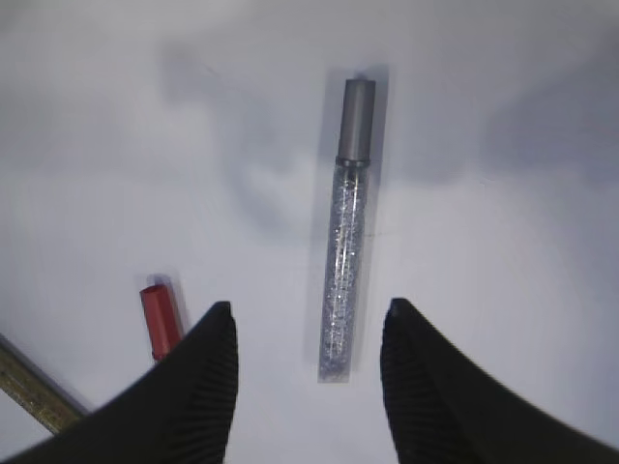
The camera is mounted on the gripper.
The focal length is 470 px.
Query: Estimate how far from the lens pixel (74, 116) is. In millimetres, please.
Result: Approximately 213 millimetres.
Query: Would you say pixel (532, 108) is behind pixel (455, 336), depth-wise, from the camera's view? Reply YES or NO.
Result: NO.
Query: Note to self: check how much farther pixel (115, 112) is from the camera than pixel (412, 378). In millimetres, please.
Result: Approximately 116 millimetres.
Query: Give me the depth of pixel (250, 420). In millimetres, please.
Result: Approximately 234 millimetres.
Query: What distance is there between pixel (74, 116) and pixel (250, 420)? In millimetres, please.
Result: Approximately 164 millimetres.
Query: Give me the depth of pixel (380, 418). In millimetres, please.
Result: Approximately 219 millimetres.
